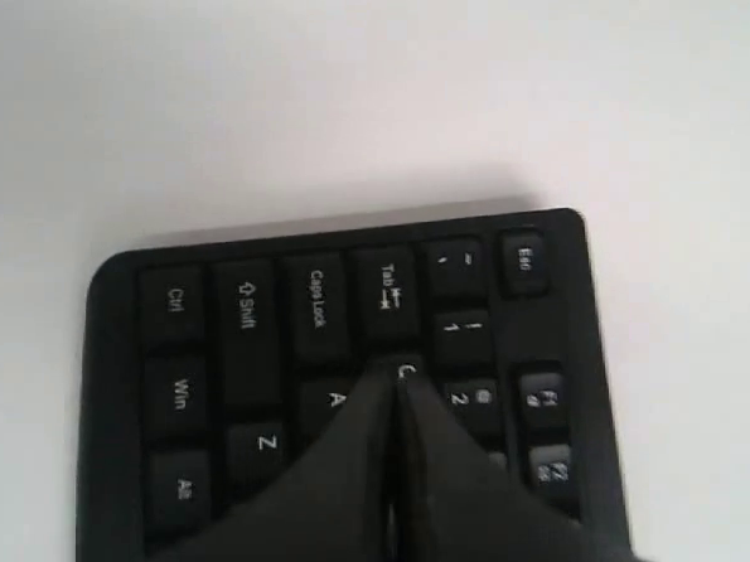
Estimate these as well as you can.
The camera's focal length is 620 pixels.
The lateral shift required before the jaws line up with the keyboard at (235, 366) is 4.1 cm to the left.
In the pointing direction, the distance still to close between the jaws and the keyboard at (235, 366) is 4.5 cm.
